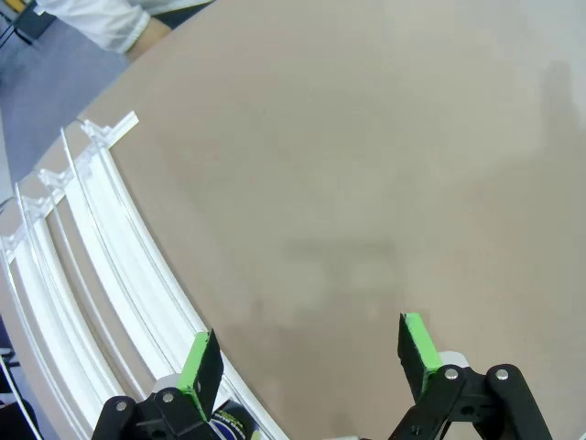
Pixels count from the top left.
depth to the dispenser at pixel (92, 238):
27.3 cm
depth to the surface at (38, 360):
27.2 cm
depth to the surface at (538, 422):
6.7 cm
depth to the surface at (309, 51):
26.9 cm
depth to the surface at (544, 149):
23.1 cm
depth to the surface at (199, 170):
26.8 cm
